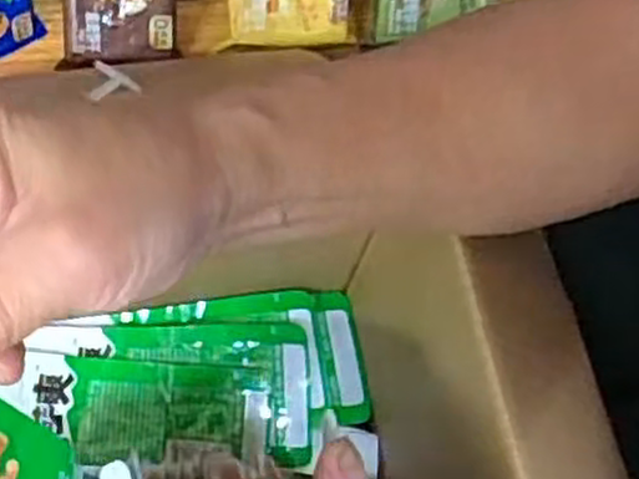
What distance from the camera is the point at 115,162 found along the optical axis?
223mm

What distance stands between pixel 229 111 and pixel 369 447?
24.0 cm

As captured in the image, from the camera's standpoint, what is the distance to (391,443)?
45.7 centimetres

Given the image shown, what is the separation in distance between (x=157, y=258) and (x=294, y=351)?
9.06 inches

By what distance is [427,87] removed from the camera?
0.30 m

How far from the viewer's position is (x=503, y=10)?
0.33 meters

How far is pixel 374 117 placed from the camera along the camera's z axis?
28.9 cm

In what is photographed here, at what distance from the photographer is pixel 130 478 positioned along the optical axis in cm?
30.2

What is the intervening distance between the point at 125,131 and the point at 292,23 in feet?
1.15

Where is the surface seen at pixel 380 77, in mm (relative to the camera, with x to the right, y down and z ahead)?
(16, -48, 292)

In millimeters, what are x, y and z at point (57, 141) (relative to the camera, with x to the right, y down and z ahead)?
(-64, -24, 218)

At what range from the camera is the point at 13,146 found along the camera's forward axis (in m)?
0.22

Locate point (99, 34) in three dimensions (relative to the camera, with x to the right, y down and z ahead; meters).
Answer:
(-0.134, -0.124, 0.546)

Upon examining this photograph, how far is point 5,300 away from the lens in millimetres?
212

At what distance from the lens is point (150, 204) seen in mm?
228

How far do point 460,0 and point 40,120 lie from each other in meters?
0.40
